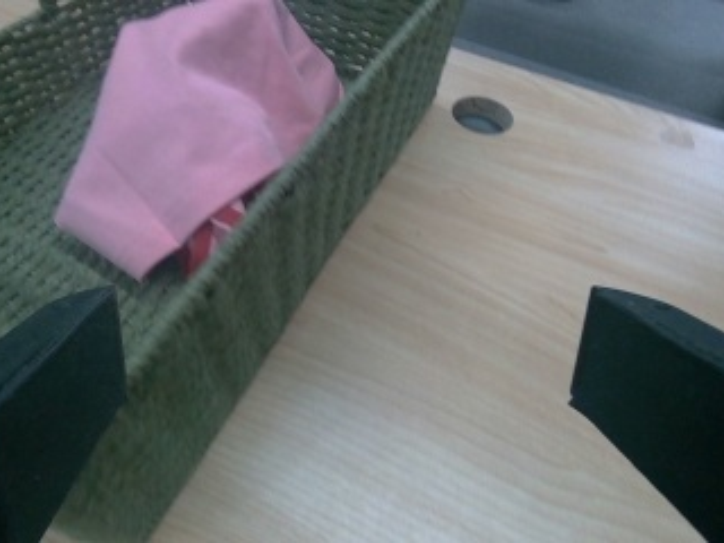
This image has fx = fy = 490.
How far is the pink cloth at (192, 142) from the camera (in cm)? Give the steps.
Real size ≈ 11.0 cm
Endpoints: (116, 47), (238, 199)
Size in pixels = √((238 - 116)² + (199 - 47)²) = 195 px
Distance = focal length × real size / size in pixels = 490 × 11.0 / 195 = 27.6 cm
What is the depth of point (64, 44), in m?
0.365
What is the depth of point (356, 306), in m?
0.290
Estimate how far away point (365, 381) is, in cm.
26.3
